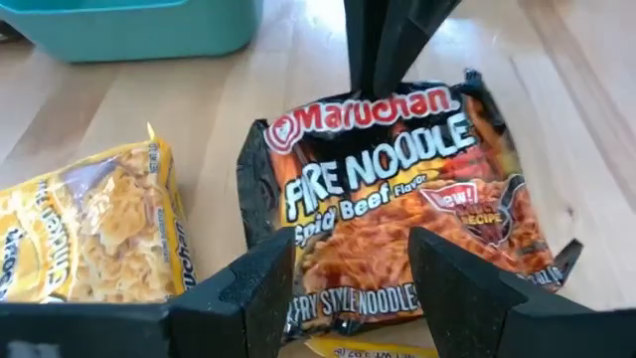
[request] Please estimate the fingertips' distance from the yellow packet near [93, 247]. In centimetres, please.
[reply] 11
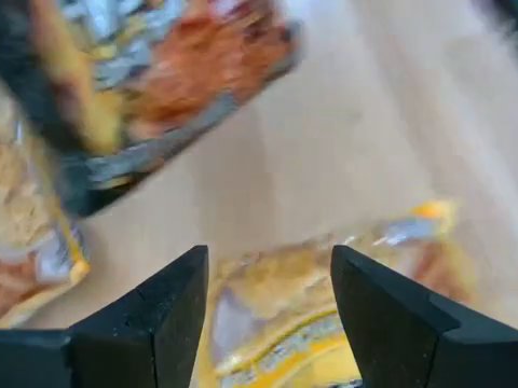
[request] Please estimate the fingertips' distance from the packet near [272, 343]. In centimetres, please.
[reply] 8
